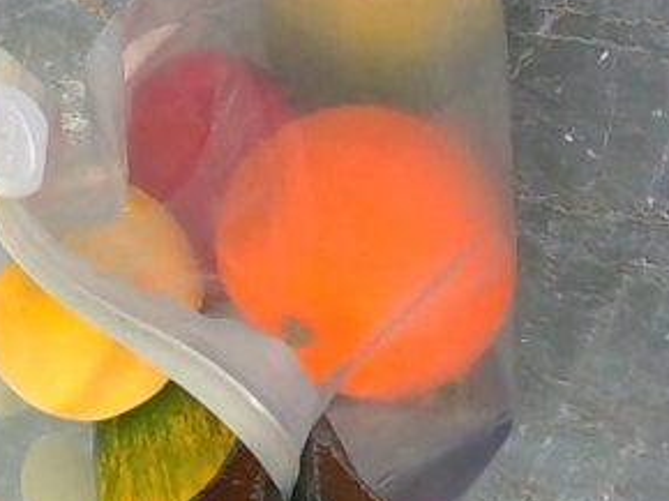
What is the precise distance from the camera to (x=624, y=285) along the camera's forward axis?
0.362 metres

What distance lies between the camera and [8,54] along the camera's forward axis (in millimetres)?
350

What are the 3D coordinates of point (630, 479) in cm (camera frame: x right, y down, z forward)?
(12.4, 9.5, 37.4)

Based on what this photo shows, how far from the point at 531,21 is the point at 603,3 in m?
0.027

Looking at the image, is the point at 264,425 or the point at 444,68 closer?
the point at 264,425

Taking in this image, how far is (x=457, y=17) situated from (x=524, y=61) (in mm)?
31

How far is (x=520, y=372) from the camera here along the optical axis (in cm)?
36.8

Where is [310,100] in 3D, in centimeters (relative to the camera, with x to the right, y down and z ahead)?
(-0.9, -5.5, 34.0)

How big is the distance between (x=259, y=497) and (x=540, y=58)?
11.07 inches

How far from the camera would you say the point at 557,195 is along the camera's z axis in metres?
0.357

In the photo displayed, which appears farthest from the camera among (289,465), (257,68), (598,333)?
(598,333)

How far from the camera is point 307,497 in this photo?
0.335ft

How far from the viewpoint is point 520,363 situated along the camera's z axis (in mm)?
368

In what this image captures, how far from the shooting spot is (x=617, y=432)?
1.218ft

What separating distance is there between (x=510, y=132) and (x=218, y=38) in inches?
4.64

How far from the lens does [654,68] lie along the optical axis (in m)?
0.350

